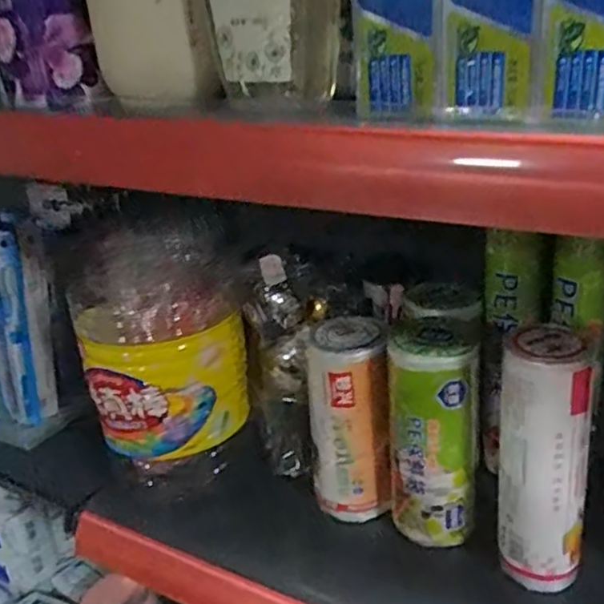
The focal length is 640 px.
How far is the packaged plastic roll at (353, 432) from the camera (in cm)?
57.4
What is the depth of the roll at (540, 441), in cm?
47.1
